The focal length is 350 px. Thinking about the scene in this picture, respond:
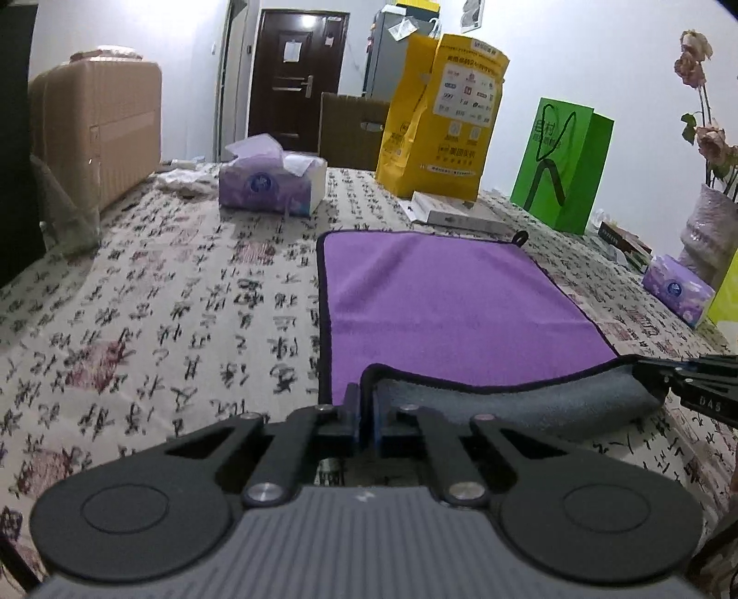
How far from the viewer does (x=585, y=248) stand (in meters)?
0.554

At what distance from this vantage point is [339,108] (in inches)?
43.07

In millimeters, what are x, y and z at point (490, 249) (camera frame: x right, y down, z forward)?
(160, -76, 427)

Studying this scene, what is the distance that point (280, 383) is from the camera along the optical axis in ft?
0.680

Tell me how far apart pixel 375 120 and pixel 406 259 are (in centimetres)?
99.1

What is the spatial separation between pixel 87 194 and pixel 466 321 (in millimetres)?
432

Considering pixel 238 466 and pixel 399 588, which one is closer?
pixel 399 588

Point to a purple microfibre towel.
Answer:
(452, 299)

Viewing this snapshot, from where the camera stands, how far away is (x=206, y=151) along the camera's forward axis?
9.222 ft

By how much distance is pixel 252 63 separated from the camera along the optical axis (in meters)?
3.493

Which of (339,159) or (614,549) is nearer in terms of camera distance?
(614,549)

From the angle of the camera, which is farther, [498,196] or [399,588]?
[498,196]

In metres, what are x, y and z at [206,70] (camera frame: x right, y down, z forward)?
(-1.412, -2.080, 2.250)

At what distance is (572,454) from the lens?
65 millimetres

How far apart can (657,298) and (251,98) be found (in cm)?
476.9

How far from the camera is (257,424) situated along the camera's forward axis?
0.086 metres

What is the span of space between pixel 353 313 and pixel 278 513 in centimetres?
22.3

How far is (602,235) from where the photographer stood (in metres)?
0.662
